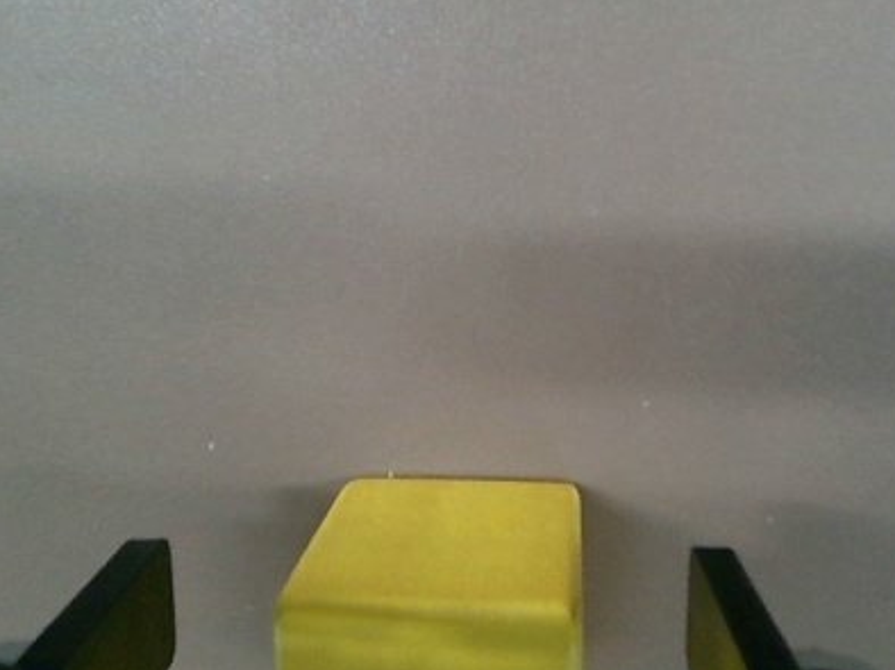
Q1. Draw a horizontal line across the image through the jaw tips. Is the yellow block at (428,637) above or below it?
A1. The yellow block at (428,637) appears below the jaw tips in the image.

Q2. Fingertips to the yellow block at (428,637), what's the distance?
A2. I'd put it at 0.027 meters.

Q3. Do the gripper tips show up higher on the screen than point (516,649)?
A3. Yes.

